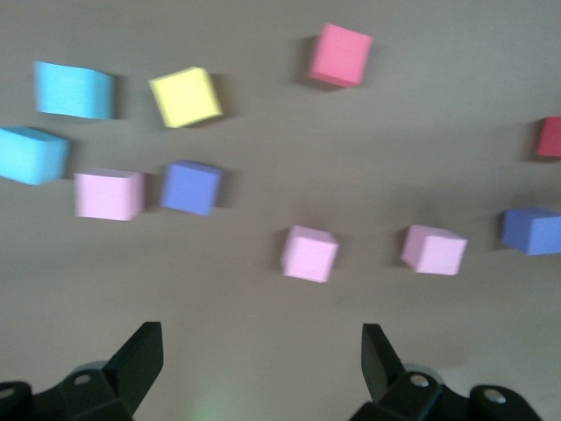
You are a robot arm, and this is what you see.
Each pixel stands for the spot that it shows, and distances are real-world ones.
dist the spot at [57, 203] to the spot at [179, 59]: 28.5 cm
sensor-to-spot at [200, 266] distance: 55.6 cm
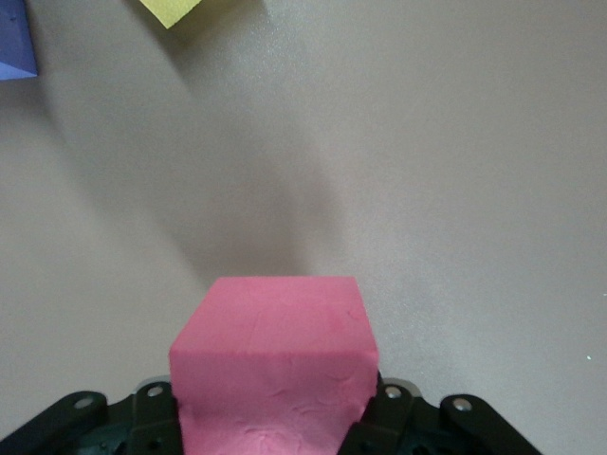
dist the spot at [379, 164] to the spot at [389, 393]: 14.1 cm
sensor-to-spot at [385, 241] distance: 22.6 cm
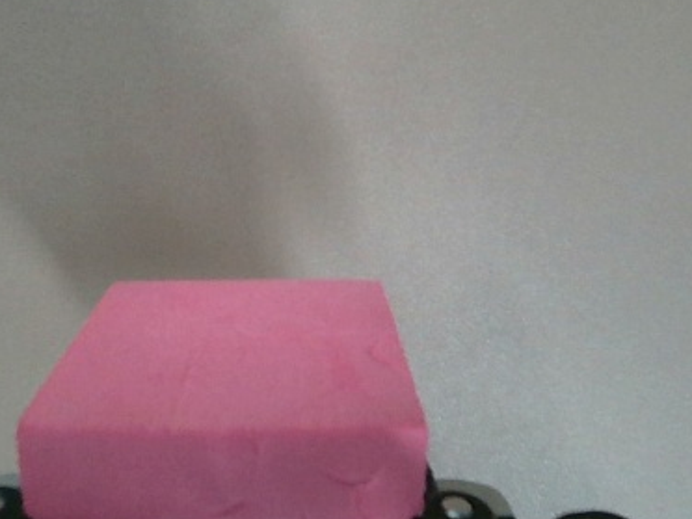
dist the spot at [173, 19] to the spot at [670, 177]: 16.2 cm
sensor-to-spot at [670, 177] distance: 23.4 cm
